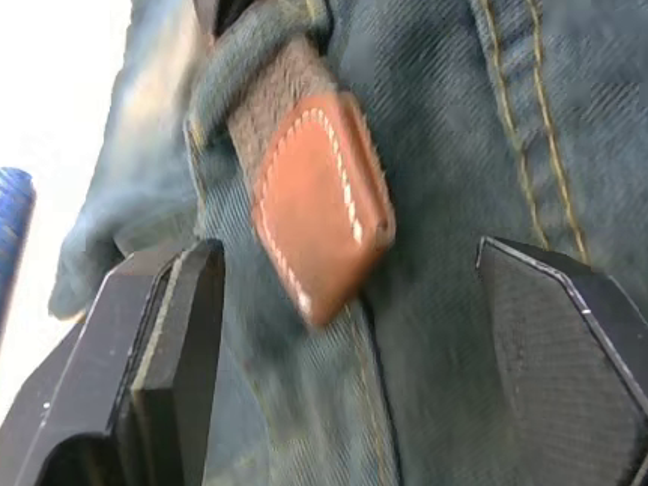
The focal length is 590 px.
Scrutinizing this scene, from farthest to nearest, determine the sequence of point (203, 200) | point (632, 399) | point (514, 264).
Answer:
point (203, 200), point (514, 264), point (632, 399)

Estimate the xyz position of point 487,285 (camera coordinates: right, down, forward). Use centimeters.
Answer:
(2.6, 0.7, 9.4)

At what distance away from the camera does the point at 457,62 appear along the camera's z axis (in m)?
0.115

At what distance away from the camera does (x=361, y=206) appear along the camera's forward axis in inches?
4.18

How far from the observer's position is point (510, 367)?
0.088 m

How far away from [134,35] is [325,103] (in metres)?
0.375

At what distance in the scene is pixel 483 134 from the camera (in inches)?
4.32

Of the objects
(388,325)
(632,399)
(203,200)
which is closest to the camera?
(632,399)

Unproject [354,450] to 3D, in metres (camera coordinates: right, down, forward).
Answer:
(0.006, 0.042, 0.118)

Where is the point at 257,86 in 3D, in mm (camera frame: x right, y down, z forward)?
(-17, -39, 148)

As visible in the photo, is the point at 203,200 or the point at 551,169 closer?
the point at 551,169

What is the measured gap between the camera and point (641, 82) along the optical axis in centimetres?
9.5

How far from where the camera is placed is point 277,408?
140 mm

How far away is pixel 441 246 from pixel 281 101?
5.1cm

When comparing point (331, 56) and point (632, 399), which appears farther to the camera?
point (331, 56)

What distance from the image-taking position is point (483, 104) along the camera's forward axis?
0.110 meters

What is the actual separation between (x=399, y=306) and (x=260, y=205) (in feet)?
0.128

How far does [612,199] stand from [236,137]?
91 millimetres

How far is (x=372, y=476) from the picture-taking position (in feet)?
0.368

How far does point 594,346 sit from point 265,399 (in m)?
0.091

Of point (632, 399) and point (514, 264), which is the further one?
point (514, 264)

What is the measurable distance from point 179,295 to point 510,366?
0.049 m

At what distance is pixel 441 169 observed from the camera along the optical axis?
0.115 m
